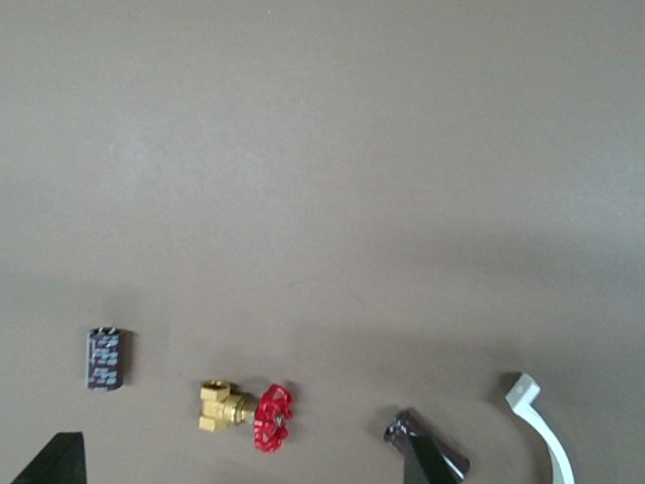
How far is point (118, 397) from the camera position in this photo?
17.60 inches

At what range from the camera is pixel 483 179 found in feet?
1.367

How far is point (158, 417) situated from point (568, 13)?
17.52 inches

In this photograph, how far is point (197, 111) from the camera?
426mm

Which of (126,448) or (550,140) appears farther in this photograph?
(126,448)

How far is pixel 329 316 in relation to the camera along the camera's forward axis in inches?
16.97

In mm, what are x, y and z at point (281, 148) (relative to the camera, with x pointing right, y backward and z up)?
(-32, -424, 72)

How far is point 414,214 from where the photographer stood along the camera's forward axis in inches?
16.60

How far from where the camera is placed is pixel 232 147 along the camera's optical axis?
0.426 m

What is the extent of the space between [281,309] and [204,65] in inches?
7.98

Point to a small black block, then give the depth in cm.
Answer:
(107,360), 41.9 cm

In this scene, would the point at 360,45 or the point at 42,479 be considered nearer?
the point at 42,479

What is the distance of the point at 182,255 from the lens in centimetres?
43.5

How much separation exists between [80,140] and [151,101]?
6.9 cm

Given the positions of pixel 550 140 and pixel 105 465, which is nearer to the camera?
pixel 550 140

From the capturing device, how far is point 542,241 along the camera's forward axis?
1.369 ft

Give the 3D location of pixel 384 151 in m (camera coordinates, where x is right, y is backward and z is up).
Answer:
(0.046, -0.420, 0.068)

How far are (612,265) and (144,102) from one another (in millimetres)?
378
